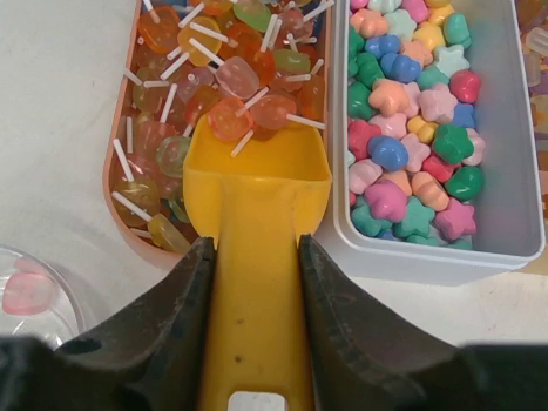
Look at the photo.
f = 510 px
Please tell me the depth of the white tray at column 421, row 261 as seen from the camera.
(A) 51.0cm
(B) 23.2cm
(B)
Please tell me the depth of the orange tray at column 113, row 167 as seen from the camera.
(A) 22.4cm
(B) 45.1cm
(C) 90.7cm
(A)
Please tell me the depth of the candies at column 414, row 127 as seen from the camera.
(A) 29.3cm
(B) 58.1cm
(A)
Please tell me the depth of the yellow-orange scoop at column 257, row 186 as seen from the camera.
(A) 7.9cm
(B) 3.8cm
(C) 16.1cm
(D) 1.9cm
(C)
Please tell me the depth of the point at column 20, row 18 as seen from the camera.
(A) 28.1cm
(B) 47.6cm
(A)
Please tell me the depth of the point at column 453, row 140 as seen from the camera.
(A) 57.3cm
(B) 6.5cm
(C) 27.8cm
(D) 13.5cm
(C)
